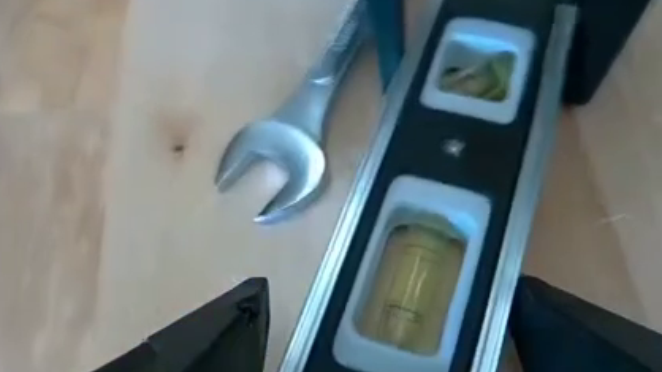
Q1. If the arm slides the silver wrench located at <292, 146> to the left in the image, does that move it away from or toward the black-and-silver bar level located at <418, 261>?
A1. Away from

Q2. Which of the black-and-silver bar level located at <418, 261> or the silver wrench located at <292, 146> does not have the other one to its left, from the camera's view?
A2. The silver wrench

